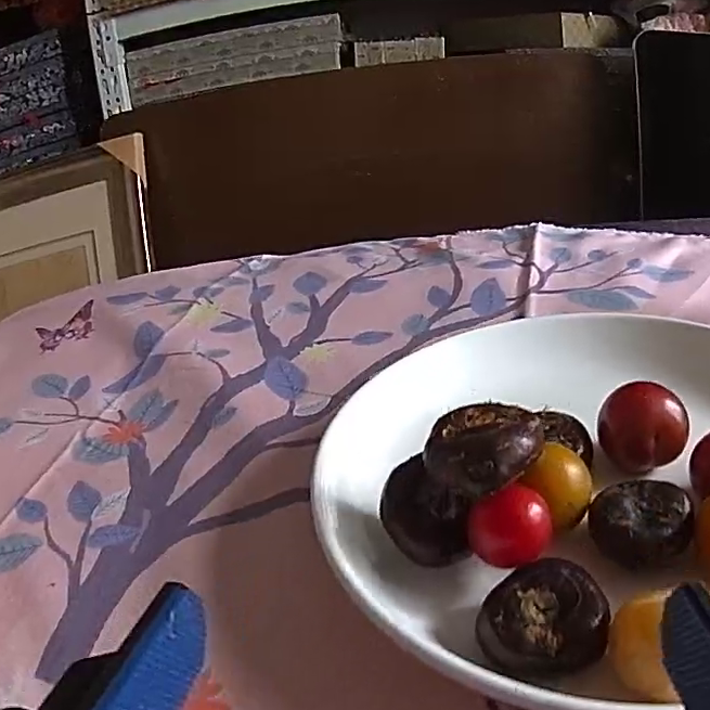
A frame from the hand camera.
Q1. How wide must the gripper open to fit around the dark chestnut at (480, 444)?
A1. Approx. 42 millimetres.

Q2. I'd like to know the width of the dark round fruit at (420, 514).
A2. Approx. 39 millimetres.

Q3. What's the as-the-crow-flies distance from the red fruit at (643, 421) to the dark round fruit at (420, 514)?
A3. Approx. 107 millimetres.

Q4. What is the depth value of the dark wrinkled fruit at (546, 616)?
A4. Approx. 201 millimetres.

